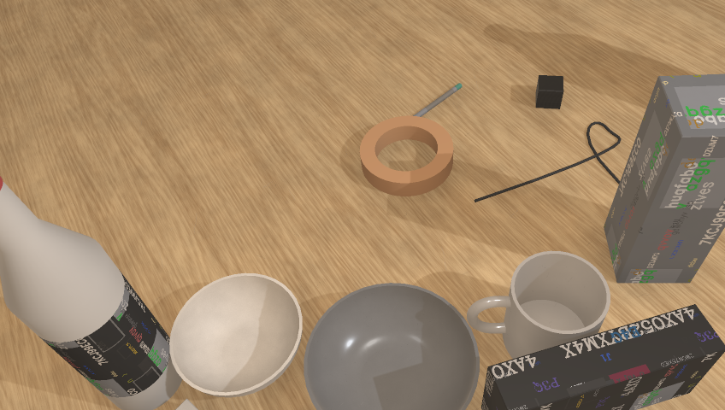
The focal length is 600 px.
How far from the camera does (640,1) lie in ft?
2.971

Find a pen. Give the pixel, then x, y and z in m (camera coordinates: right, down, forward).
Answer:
(439, 100), at (0.102, -0.139, 0.799)

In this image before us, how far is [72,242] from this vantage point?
0.434m

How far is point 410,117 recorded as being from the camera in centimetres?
75.8

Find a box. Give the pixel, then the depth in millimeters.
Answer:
(671, 184), 491 millimeters

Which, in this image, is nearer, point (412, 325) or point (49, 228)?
point (49, 228)

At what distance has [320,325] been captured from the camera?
56.2 cm

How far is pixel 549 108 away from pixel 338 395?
45.9cm

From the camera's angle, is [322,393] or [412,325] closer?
[322,393]

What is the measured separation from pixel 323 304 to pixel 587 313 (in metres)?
0.260

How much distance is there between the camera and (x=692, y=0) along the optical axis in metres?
0.895

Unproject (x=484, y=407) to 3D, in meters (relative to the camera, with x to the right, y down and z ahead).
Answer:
(0.107, 0.179, 0.529)

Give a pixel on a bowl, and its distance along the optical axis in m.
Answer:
(236, 335), 0.610 m

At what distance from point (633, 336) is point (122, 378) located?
0.426m

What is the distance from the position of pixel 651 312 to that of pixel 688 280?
0.175 ft

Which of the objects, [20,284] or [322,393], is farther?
[322,393]

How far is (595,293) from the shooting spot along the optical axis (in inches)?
21.16

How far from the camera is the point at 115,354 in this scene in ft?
1.607

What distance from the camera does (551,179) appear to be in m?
0.704

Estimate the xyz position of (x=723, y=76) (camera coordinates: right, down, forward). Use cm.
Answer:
(29.2, -10.4, 48.6)
